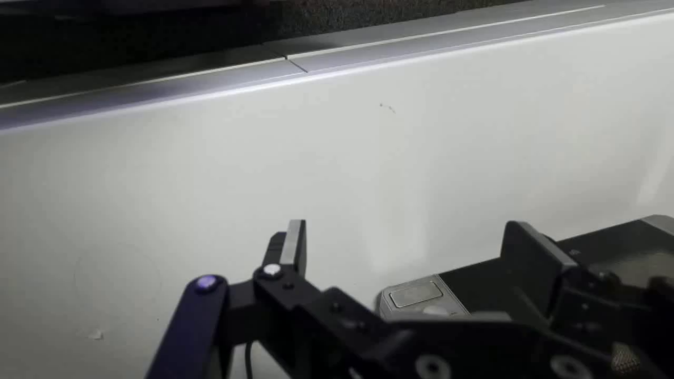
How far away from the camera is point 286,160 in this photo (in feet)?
1.198

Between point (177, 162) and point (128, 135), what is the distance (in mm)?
46

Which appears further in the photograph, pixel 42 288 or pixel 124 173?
pixel 42 288

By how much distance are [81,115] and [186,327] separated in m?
0.299

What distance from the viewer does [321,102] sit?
35.0 centimetres

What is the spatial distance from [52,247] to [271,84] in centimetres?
26.1

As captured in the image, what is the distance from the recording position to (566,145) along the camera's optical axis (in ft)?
1.467

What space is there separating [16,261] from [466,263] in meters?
0.503

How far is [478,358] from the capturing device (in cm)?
8.3

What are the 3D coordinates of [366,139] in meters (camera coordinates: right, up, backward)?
(0.037, 0.052, -0.377)

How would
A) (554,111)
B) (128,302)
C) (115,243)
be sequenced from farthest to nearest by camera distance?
(554,111) → (128,302) → (115,243)

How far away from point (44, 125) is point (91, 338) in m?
0.236

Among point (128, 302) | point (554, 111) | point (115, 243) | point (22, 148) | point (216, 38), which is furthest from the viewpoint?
point (216, 38)

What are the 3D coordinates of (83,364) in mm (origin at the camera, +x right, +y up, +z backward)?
(-277, -197, -404)

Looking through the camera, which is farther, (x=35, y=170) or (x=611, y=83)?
(x=611, y=83)

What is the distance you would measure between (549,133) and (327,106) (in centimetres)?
27.8

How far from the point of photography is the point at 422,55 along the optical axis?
0.362 metres

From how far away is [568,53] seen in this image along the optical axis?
396mm

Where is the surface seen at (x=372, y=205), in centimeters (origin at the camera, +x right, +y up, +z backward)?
(4.7, -1.9, -41.2)

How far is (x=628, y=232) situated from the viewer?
50.0 centimetres

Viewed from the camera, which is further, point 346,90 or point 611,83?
point 611,83

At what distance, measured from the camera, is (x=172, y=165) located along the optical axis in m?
0.340

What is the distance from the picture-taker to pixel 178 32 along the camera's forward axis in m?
1.000
